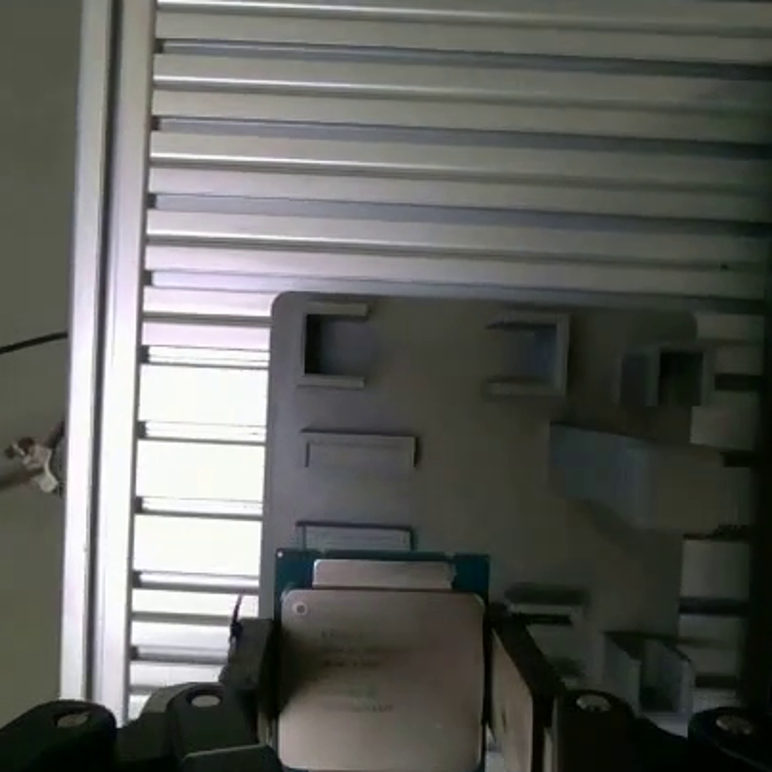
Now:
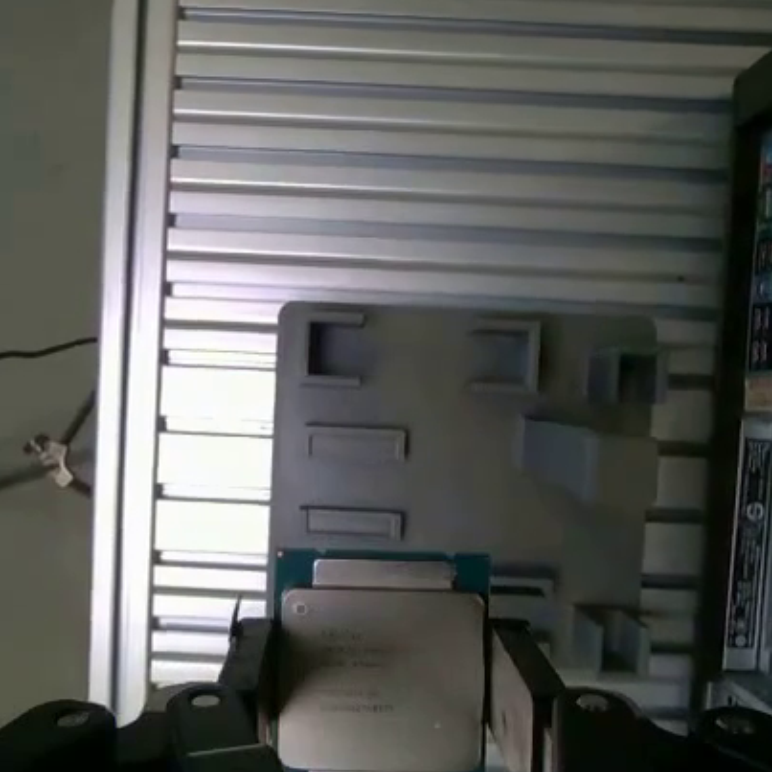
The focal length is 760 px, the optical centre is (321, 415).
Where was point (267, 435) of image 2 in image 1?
[259, 442]
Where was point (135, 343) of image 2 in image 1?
[110, 339]
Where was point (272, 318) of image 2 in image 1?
[265, 311]
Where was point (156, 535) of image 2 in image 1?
[134, 553]
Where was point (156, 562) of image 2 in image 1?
[134, 584]
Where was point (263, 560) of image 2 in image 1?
[254, 581]
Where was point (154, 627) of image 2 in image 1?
[132, 657]
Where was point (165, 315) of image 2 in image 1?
[144, 307]
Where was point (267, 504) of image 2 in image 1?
[259, 519]
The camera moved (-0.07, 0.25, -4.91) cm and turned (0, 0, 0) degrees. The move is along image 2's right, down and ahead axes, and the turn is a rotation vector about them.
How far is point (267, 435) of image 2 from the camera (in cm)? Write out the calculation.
Same point in image 1: (259, 442)
Lens distortion: small
Corrected for the turn = (259, 442) rotated by (0, 0, 0) degrees = (259, 442)
Shift in x = 259 - 267 = -8 px, too small to triangulate
Estimated depth ≈ 44.7 cm
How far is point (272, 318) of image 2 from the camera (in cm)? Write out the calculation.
Same point in image 1: (265, 311)
Lens distortion: small
Corrected for the turn = (265, 311) rotated by (0, 0, 0) degrees = (265, 311)
Shift in x = 265 - 272 = -7 px, too small to triangulate
Estimated depth ≈ 44.3 cm
